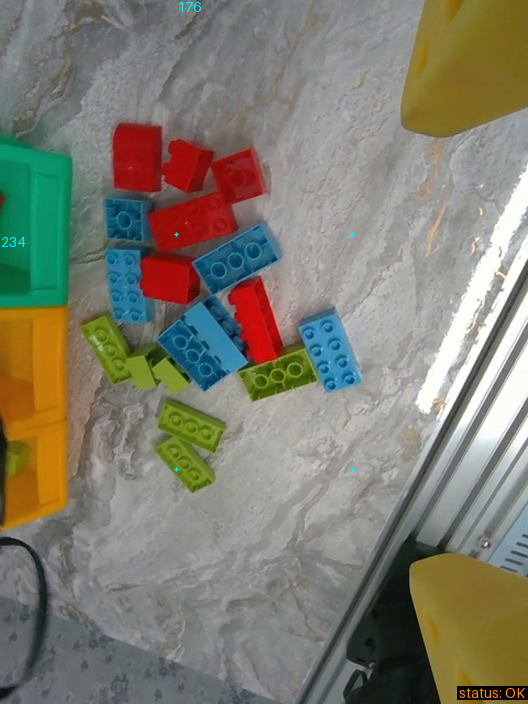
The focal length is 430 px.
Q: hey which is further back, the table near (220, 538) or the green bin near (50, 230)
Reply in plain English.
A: I'd go with the table.
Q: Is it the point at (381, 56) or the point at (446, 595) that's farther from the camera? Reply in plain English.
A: The point at (381, 56).
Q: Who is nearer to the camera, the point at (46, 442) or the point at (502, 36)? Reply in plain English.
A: It looks like the point at (502, 36) is nearer.
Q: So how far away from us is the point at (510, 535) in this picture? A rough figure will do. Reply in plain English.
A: It's about 16 in away.
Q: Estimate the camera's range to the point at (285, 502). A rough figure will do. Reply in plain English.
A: Around 17 in.
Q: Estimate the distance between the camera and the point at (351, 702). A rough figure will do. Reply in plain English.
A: Its depth is about 15 in.
